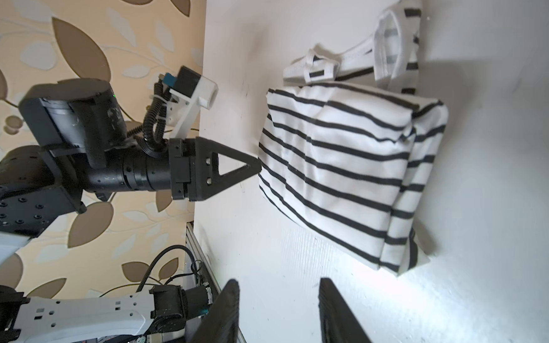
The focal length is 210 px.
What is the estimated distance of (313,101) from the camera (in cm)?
21.2

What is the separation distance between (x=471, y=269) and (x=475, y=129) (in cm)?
8.5

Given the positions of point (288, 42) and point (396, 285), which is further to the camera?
point (288, 42)

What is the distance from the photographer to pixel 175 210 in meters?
0.774

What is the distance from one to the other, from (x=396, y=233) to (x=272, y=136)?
6.58 inches

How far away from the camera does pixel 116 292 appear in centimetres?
73.1

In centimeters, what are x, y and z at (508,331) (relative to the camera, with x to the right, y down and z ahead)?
(13.8, 8.8, 12.1)

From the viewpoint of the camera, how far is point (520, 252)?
0.117m

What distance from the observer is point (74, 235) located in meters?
0.627

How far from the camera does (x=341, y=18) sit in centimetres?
21.6

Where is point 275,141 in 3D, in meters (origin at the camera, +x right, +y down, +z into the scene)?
(0.002, -0.034, 0.257)

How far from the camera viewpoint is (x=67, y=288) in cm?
65.1

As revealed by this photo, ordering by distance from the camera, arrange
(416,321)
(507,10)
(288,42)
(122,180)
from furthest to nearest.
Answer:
(288,42), (122,180), (416,321), (507,10)

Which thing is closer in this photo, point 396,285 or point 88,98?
point 396,285

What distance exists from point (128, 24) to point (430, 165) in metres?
0.760

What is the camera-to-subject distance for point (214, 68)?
54.6 cm

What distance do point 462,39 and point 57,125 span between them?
13.46 inches

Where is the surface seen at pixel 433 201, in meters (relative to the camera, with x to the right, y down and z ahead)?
(0.116, 0.020, 0.151)

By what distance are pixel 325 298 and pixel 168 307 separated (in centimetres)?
51.9

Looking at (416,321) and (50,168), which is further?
(50,168)

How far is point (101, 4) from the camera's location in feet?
1.766

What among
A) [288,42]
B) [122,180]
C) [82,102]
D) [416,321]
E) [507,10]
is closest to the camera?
[507,10]

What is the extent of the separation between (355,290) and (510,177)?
14.8 cm
